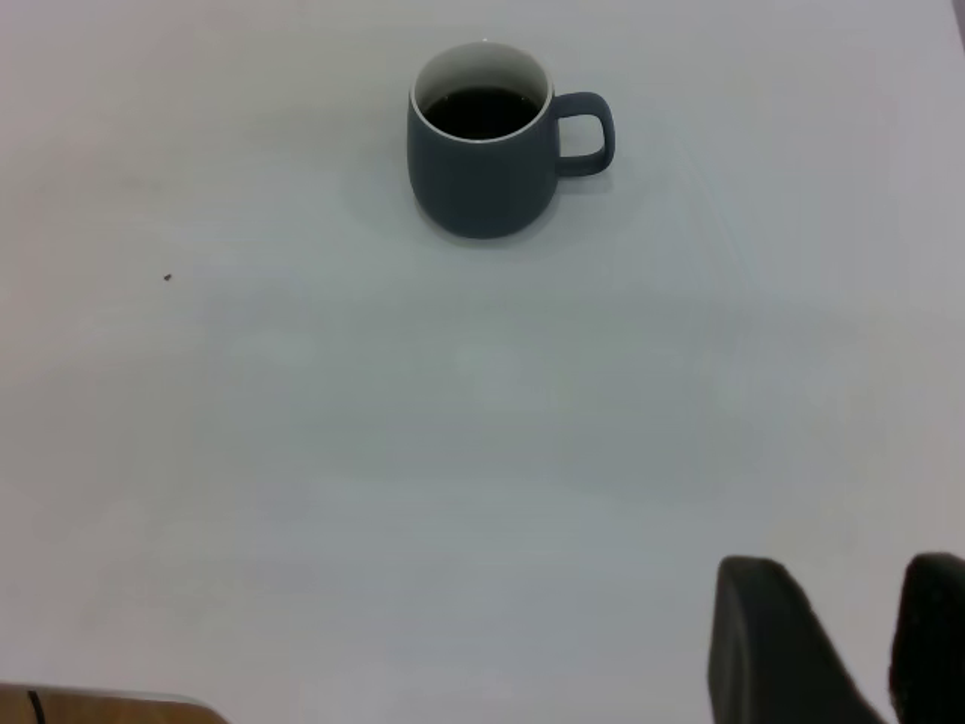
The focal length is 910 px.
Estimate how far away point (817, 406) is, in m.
0.52
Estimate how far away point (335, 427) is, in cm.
51.7
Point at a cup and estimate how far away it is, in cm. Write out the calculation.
Position in the image: (480, 175)
Opposite edges: (511, 47), (511, 234)
Span in the image = 234 − 47 = 187 px
Physical span ≈ 11.1 cm
Depth = focal length × physical span / span in the image = 910 × 11.1 / 187 = 54.0 cm
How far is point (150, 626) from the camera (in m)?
0.46
